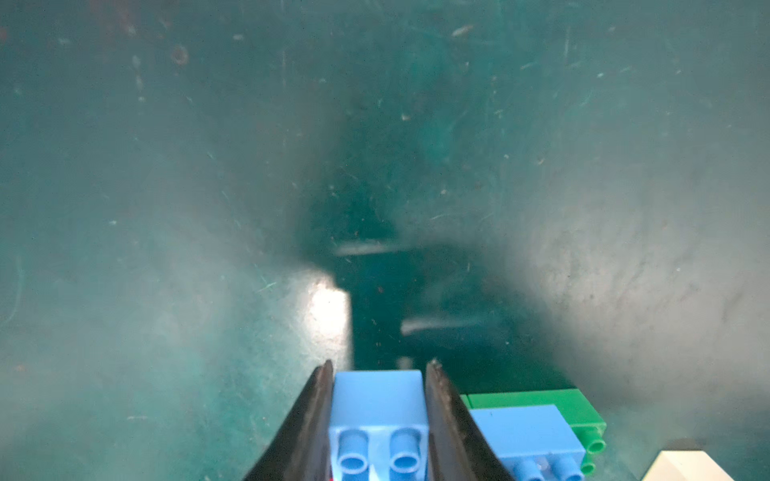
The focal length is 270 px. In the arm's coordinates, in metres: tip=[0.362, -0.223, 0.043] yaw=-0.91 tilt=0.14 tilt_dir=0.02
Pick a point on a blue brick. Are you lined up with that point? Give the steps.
Blue brick: pixel (376, 400)
Spot straight below the gripper: (382, 386)
Gap right in the image ≈ -0.003 m
Gap up in the image ≈ 0.003 m
Image right, in the arm's axes = (cos(yaw), sin(yaw)) = (cos(-0.91), sin(-0.91)) = (0.614, -0.790)
Image up, in the arm's axes = (-sin(yaw), cos(yaw)) = (0.790, 0.614)
Move = gap right * image right + gap up * image up = -0.003 * (0.614, -0.790) + 0.003 * (0.790, 0.614) = (0.001, 0.004) m
Target = tip + move = (0.362, -0.223) + (0.001, 0.004) = (0.363, -0.219) m
Distance to move = sqrt(0.001^2 + 0.004^2) = 0.004 m
Lined up (within 0.02 m)? 0.004 < 0.02, so yes
